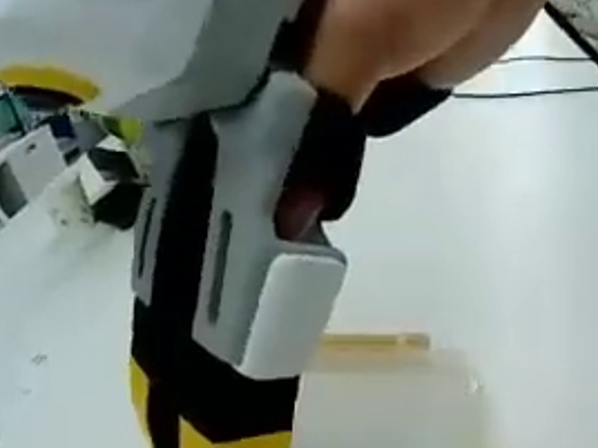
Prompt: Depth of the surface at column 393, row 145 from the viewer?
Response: I'd say 54.4 cm.

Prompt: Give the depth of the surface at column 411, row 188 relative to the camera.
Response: Estimated at 44.6 cm.

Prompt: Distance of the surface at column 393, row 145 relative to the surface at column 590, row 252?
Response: Estimated: 29.0 cm.

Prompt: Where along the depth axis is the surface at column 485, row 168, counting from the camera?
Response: It's about 44.2 cm away.

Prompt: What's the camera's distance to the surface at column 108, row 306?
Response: Looks like 44.2 cm.

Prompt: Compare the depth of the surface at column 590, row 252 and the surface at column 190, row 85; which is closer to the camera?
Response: It's the surface at column 190, row 85.

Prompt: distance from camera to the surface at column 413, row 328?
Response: It's roughly 28.8 cm from the lens.

